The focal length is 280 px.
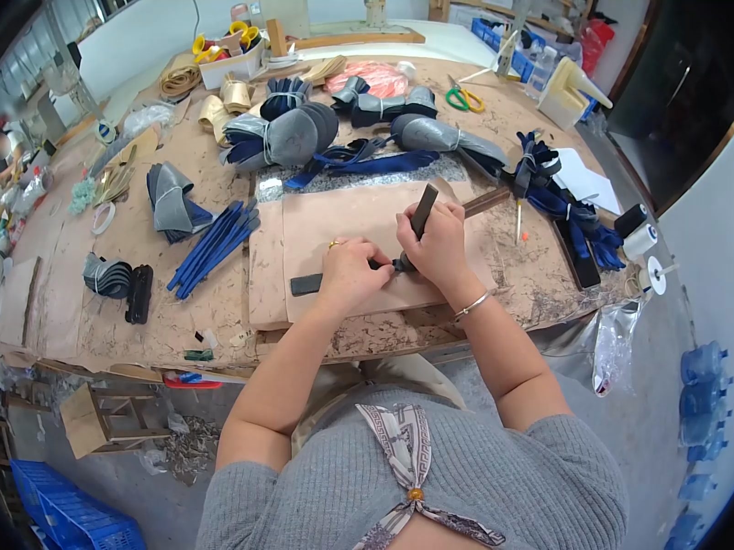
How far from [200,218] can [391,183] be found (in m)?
0.344

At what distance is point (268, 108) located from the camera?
0.507 meters

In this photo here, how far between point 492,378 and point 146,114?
3.284 ft

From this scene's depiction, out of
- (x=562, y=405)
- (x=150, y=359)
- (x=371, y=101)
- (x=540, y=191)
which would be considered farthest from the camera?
(x=371, y=101)

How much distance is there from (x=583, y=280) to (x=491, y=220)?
0.228 metres

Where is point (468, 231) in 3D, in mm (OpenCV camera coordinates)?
(166, -70, 439)

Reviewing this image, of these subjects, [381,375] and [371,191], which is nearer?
[371,191]

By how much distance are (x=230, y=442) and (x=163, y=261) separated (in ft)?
1.179

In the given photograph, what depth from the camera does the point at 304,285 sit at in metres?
0.397

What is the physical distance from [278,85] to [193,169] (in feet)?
0.874

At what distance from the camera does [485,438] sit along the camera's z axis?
0.721 ft

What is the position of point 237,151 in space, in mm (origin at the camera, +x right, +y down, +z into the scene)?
(-239, -229, 446)

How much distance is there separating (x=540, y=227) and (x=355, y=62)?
0.615 meters

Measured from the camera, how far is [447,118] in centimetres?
57.8

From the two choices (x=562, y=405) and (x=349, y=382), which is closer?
(x=562, y=405)

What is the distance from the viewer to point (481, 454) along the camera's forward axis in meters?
0.202

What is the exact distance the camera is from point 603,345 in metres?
0.460

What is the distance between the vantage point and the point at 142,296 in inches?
15.12

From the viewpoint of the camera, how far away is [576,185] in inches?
18.57

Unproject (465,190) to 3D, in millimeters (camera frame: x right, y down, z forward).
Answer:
(179, -153, 474)

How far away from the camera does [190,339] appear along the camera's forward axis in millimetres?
379

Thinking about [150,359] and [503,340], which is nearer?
[503,340]

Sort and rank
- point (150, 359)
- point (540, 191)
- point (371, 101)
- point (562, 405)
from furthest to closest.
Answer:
point (371, 101) > point (540, 191) > point (150, 359) > point (562, 405)
